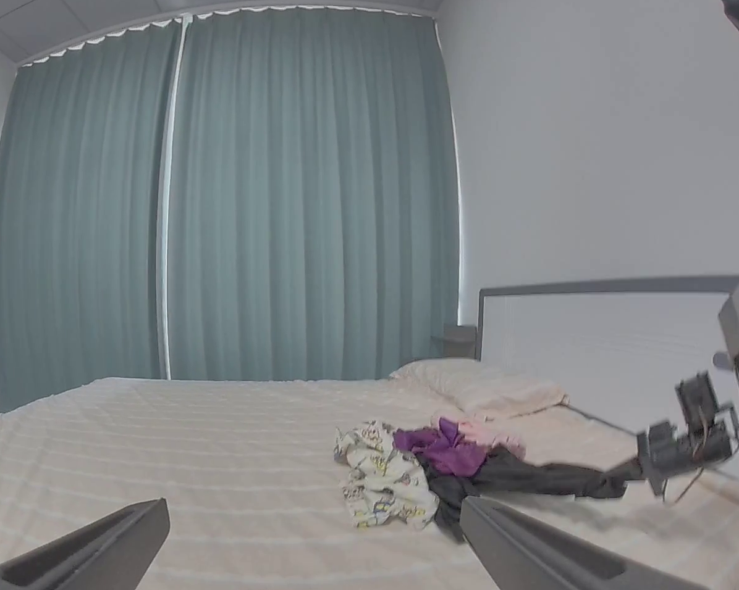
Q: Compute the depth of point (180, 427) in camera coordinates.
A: 30.5 in
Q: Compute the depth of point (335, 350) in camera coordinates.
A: 72.7 in
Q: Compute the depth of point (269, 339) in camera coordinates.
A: 69.6 in
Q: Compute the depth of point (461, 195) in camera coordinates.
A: 78.4 in
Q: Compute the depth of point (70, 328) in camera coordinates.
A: 59.1 in
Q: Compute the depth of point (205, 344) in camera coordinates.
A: 66.5 in
